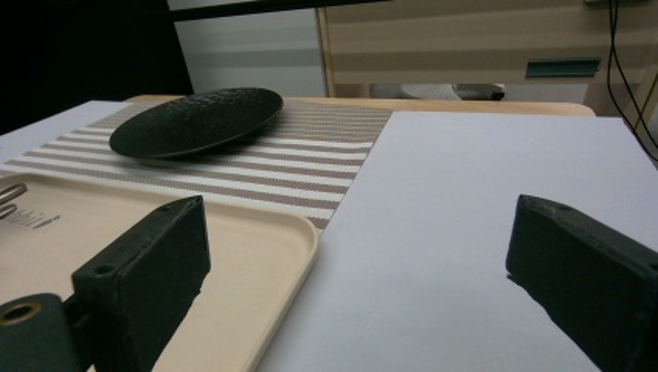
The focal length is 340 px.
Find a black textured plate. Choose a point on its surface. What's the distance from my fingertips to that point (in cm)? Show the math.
Where the fingertips would meet: at (354, 205), depth ≈ 11.2 cm
Black textured plate: at (196, 118), depth ≈ 44.8 cm
Ahead = object depth - fingertip depth = 44.8 - 11.2 = 33.6 cm
Right of the fingertips ≈ -18.4 cm
Down from the fingertips ≈ -9.6 cm
Straight-line distance = √(ahead² + right² + down²) = √(33.6² + (-18.4)² + (-9.6)²) = 39.5 cm
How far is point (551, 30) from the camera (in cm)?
113.9
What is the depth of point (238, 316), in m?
0.187
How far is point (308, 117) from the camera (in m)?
0.433
